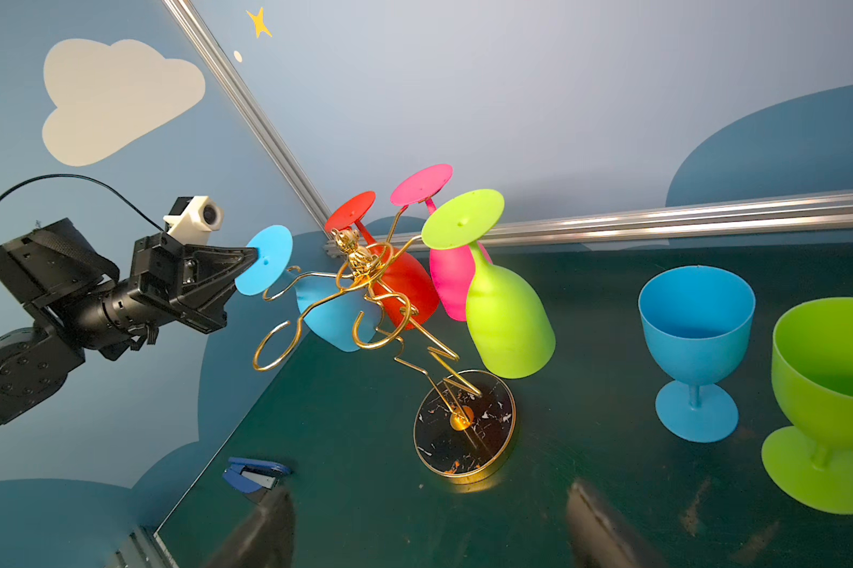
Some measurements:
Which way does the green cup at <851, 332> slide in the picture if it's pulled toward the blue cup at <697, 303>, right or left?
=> Left.
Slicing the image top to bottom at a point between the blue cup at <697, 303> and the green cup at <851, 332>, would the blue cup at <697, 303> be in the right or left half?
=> Left.
